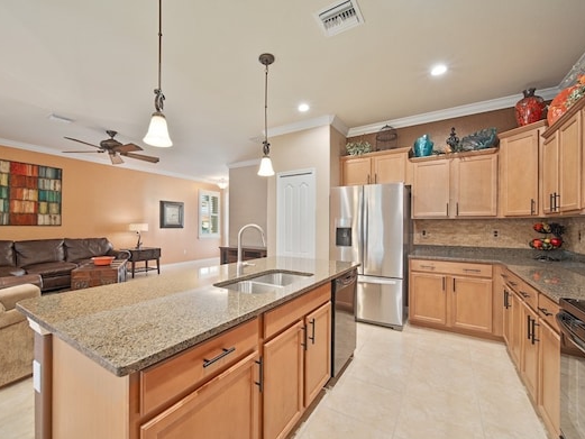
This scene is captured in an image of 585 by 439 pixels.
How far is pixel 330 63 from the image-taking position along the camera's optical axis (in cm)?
252

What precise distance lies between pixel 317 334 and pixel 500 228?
297cm

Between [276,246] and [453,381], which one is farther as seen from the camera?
[276,246]

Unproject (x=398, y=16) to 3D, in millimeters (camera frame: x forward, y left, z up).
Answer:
(1991, -756, 1484)

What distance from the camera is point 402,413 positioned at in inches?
72.3

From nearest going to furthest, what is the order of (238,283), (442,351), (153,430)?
(153,430) < (238,283) < (442,351)

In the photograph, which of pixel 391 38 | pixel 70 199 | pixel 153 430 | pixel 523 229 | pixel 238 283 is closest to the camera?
pixel 153 430

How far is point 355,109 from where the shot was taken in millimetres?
3524

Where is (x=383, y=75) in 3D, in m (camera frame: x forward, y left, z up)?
(2.77, -0.91, 1.47)

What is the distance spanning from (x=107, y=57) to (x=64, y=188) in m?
4.28

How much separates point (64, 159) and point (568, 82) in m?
7.87

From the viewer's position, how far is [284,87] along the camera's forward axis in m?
2.91

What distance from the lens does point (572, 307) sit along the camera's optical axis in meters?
1.31

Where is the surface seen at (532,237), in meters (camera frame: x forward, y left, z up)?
(3.27, -2.77, -0.21)

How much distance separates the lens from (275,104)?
332 cm

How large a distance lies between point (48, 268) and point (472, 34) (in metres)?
6.27

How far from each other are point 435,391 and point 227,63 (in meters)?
3.31

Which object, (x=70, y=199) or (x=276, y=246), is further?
(x=70, y=199)

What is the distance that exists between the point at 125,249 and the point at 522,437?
6.81 meters

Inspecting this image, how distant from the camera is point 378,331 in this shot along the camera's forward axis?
3.21 m

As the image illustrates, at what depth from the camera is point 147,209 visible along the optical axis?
671 centimetres

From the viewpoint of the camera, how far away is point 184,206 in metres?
7.66
